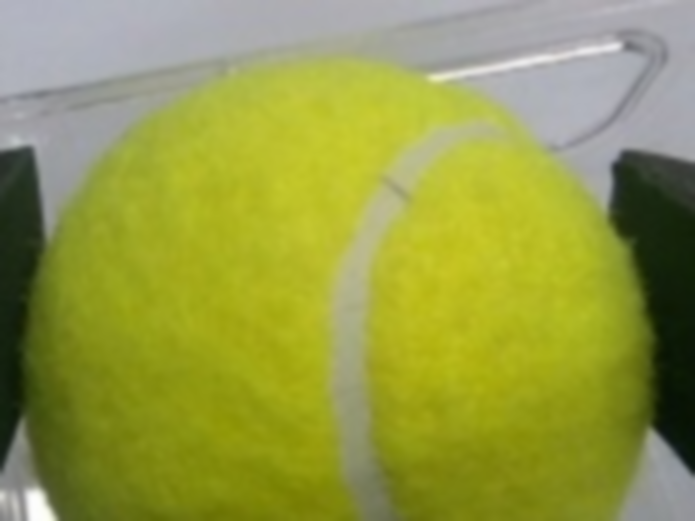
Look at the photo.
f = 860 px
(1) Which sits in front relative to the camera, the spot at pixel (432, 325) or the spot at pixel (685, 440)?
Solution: The spot at pixel (432, 325).
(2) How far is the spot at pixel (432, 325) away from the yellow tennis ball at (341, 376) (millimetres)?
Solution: 8mm.
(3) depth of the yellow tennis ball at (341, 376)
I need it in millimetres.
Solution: 60mm.
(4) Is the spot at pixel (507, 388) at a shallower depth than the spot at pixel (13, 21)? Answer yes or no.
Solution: Yes.
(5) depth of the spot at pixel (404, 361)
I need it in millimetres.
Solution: 61mm.
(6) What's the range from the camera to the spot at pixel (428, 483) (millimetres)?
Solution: 63mm.
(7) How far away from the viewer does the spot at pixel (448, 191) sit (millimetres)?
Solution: 67mm.
